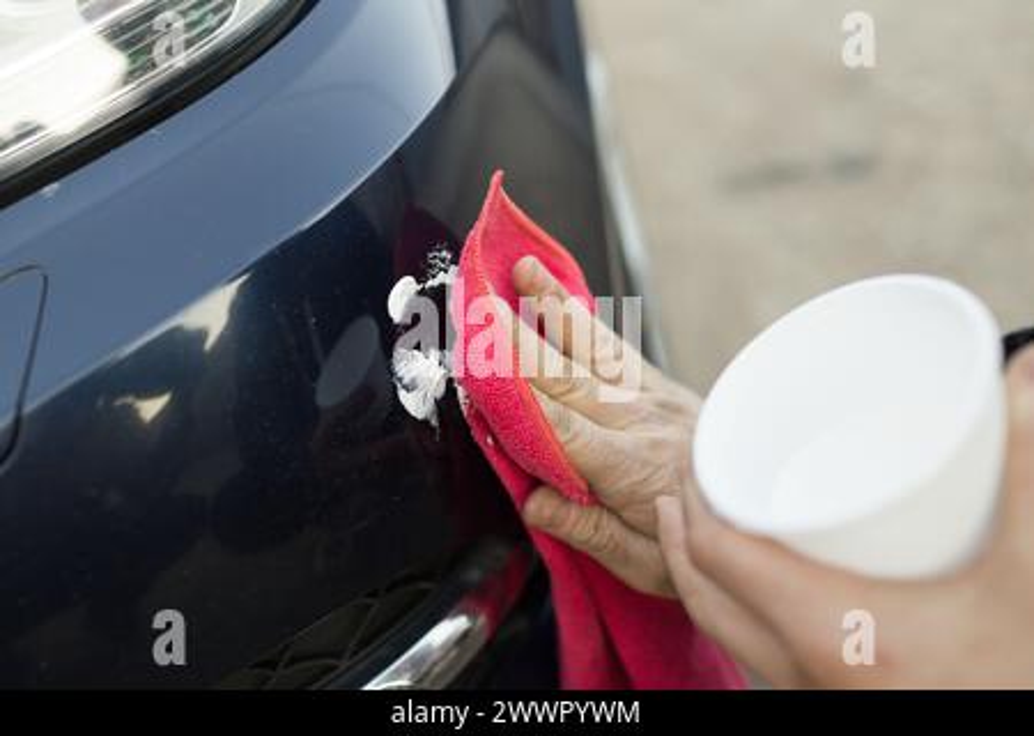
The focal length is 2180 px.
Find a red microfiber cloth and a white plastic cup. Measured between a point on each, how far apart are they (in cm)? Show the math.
Red microfiber cloth: pixel (538, 458), depth: about 78.5 cm
White plastic cup: pixel (865, 428), depth: about 69.4 cm
Difference across the image: about 10.4 cm
Depth difference = 78.5 - 69.4 = 9.1 cm
Straight-line distance = sqrt(difference across the image^2 + depth difference^2) = sqrt(10.4^2 + 9.1^2) = 13.8 cm
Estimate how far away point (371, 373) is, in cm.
76.7
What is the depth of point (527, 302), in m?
0.817
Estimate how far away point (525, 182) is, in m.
0.860
